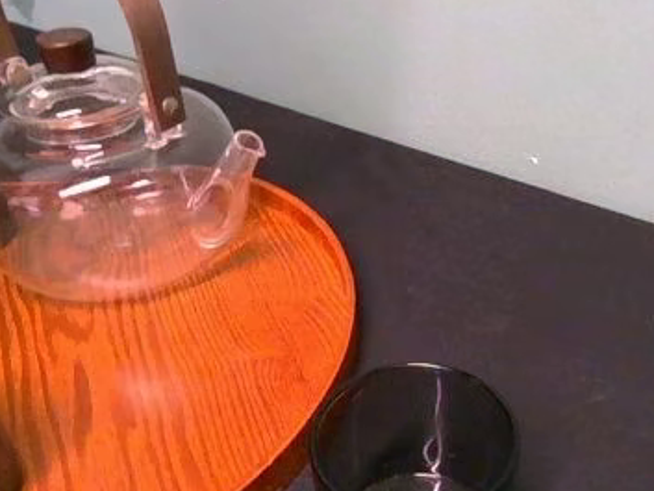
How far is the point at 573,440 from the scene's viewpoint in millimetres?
282

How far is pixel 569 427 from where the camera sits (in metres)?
0.289

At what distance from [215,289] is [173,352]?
0.051m

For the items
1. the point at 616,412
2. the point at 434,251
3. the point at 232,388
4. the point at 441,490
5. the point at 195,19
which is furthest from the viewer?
the point at 195,19

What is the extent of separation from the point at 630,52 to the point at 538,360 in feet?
0.610

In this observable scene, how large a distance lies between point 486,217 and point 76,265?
22.9 cm

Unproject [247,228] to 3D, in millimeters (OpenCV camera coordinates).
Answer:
(-46, -9, 445)

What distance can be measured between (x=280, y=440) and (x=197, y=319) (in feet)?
0.327

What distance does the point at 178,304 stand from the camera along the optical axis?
389 millimetres

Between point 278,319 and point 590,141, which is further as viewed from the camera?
point 590,141

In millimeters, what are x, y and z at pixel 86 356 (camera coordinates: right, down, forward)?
(-114, 54, 360)

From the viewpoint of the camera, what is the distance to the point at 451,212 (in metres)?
0.446

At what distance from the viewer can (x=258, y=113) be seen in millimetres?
610

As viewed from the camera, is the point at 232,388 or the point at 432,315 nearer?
the point at 232,388

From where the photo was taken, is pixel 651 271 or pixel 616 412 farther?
pixel 651 271

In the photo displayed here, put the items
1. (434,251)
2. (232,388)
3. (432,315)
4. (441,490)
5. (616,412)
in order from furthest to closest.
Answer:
(434,251)
(432,315)
(232,388)
(616,412)
(441,490)

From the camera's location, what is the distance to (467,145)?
1.647 ft

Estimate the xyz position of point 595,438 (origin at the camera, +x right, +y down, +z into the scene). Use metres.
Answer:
(0.109, 0.079, 0.282)

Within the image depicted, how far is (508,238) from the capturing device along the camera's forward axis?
415 millimetres

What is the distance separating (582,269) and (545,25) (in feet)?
0.479

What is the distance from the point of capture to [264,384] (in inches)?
12.94

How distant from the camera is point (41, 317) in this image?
0.392 metres

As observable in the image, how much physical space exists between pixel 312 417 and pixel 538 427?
0.094m
